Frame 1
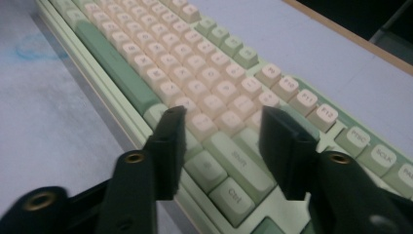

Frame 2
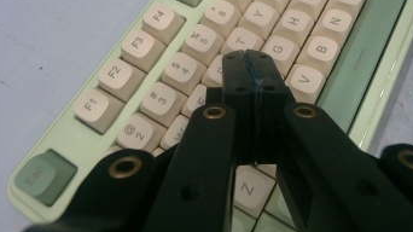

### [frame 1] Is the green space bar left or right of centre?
left

